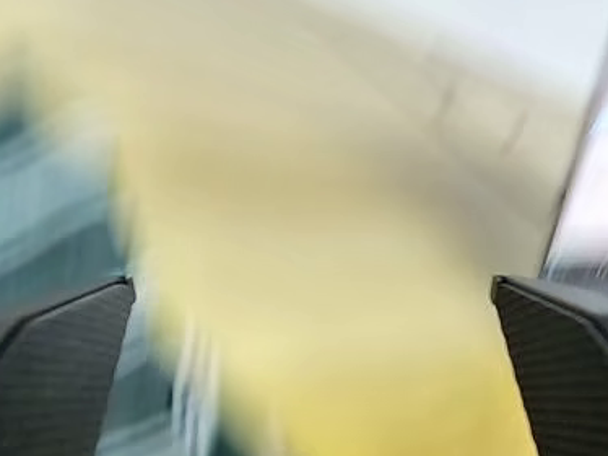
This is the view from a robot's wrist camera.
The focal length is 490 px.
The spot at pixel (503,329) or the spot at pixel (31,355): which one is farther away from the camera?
spot at pixel (503,329)
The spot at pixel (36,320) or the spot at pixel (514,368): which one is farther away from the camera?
spot at pixel (514,368)
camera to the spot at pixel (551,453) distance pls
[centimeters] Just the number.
7.9
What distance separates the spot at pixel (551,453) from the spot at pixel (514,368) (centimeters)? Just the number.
1.7
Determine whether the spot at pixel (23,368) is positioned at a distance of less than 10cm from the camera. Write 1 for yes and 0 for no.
1
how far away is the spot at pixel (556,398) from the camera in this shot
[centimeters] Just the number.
7.7
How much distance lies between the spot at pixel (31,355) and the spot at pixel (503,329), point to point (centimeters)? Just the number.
8.4
